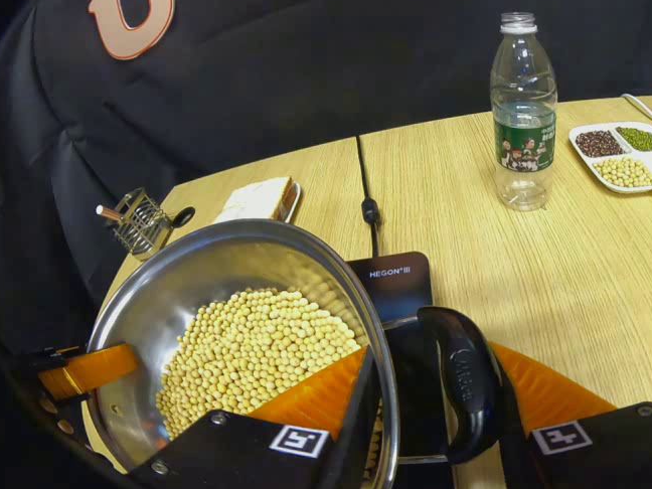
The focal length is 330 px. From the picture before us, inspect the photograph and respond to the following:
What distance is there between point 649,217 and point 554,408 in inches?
12.11

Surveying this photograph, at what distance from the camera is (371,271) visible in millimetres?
255

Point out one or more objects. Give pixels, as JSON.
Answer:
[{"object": "clear plastic water bottle", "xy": [523, 112]}]

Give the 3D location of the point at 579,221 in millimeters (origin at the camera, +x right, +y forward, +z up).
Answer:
(253, 253, 20)

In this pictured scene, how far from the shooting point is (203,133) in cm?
66.5

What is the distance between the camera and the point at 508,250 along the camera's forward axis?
0.276 m

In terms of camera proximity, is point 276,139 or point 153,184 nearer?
point 276,139

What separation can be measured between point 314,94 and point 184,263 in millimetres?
451

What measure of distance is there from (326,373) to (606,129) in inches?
19.42

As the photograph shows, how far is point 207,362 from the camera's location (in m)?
0.235

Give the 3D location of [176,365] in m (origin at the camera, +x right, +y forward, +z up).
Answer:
(-0.140, 0.245, -0.120)

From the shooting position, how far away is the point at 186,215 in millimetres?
573

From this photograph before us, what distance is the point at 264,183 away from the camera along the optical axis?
460 millimetres

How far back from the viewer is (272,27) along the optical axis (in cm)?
44.6

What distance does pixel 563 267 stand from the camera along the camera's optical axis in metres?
0.234

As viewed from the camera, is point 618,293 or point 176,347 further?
point 176,347

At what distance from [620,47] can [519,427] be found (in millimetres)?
743

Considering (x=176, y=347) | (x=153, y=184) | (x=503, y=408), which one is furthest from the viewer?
(x=153, y=184)
